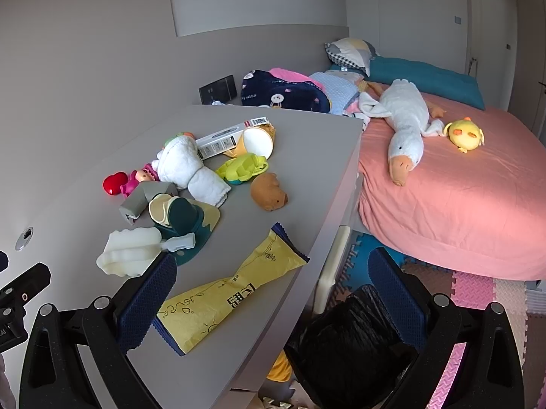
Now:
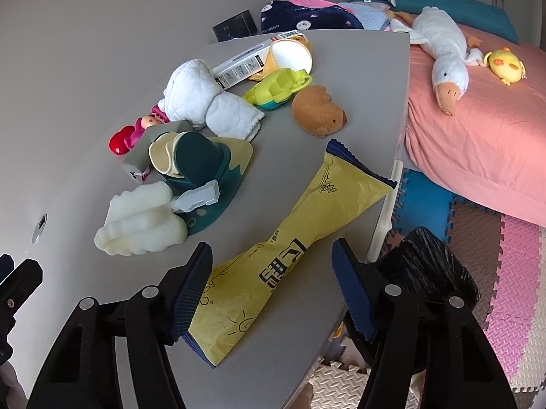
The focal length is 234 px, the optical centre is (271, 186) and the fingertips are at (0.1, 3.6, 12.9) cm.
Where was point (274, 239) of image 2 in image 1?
[234, 280]
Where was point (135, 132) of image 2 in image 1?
[129, 182]
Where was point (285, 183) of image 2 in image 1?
[239, 241]
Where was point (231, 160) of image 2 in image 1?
[204, 219]
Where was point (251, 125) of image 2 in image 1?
[220, 196]
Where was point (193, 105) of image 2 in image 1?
[181, 174]
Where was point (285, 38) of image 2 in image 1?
[255, 125]
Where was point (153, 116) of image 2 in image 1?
[146, 172]
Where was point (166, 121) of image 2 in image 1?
[156, 179]
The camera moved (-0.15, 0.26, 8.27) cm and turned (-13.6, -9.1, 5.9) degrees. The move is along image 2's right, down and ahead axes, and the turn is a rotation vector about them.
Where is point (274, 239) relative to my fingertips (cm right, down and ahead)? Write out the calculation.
Same point in image 1: (234, 280)
Lens distortion: too large to triangulate
Depth ≈ 12.4 cm
Right of the camera = (x - centre x) * depth / focal length = (274 - 271) * 12.4 / 234 = 0.2 cm
Down from the camera = (y - centre y) * depth / focal length = (239 - 186) * 12.4 / 234 = 2.8 cm
Offset = (right, down, depth) - fingertips = (0.2, 2.8, 12.4) - (0.1, 3.6, 12.9) = (0.1, -0.8, -0.5) cm
Between the fingers? yes
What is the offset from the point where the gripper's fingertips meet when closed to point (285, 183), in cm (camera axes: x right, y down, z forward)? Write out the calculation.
Same point in image 1: (239, 241)
Lens distortion: small
Without the rotation = (239, 241) rotated by (13.6, 9.1, -5.9) degrees = (280, 185)
Parallax in x = 280 - 285 = -5 px, too small to triangulate
Depth ≈ 16.5 cm
Right of the camera = (x - centre x) * depth / focal length = (285 - 271) * 16.5 / 234 = 1.0 cm
Down from the camera = (y - centre y) * depth / focal length = (183 - 186) * 16.5 / 234 = -0.2 cm
Offset = (right, down, depth) - fingertips = (1.0, -0.2, 16.5) - (0.1, 3.6, 12.9) = (0.9, -3.8, 3.6) cm
Between the fingers? no
